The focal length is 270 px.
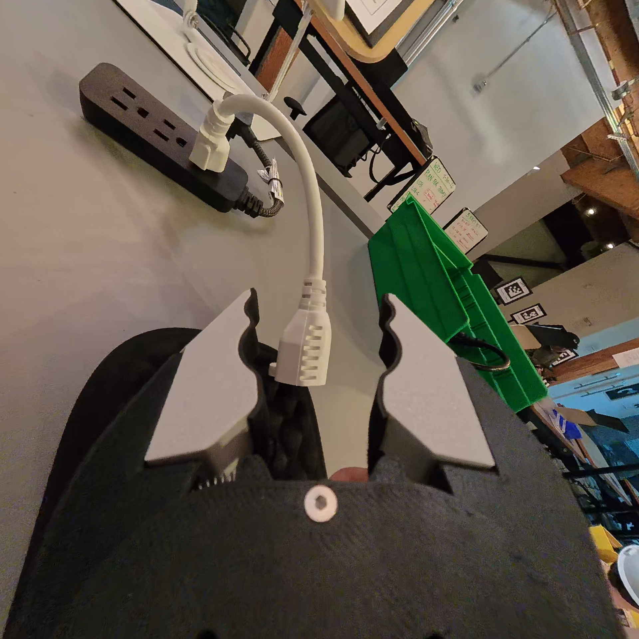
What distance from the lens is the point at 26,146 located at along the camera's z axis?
0.521 feet

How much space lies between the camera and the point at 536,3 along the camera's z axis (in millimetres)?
2918

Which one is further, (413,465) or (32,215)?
(32,215)

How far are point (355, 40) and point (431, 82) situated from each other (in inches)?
170.82

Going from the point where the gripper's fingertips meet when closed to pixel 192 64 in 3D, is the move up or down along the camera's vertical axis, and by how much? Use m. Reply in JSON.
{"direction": "up", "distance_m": 0.325}

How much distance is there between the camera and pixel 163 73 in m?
0.306

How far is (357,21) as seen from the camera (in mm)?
313

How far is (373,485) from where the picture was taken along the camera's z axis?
52 millimetres

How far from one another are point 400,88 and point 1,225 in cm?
461.1

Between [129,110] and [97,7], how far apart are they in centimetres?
22.0

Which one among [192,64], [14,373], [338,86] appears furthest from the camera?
[338,86]

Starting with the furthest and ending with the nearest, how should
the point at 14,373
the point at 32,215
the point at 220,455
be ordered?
the point at 32,215 > the point at 14,373 > the point at 220,455

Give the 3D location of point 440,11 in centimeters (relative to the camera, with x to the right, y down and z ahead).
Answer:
(135.0, -344.1, 299.2)

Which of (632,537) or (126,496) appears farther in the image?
(632,537)

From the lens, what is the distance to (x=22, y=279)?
12.6 cm

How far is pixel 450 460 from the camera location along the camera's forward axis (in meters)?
0.061

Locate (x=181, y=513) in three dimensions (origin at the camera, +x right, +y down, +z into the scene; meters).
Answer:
(-0.025, 0.035, 0.048)

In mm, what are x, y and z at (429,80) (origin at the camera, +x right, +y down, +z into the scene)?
(1403, -3055, 3420)

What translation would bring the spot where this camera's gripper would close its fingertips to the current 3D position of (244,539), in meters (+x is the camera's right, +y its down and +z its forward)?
(-0.013, 0.052, -0.108)

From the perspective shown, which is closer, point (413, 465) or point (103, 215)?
point (413, 465)

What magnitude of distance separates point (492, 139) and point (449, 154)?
545 millimetres

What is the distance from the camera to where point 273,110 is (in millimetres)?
153

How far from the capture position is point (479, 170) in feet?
13.013

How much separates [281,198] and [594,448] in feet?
16.843

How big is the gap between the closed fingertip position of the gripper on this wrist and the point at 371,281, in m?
0.271

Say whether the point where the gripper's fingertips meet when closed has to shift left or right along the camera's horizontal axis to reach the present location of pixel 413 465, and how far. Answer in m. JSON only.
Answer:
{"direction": "right", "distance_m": 0.023}

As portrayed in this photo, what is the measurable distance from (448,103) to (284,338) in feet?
15.594
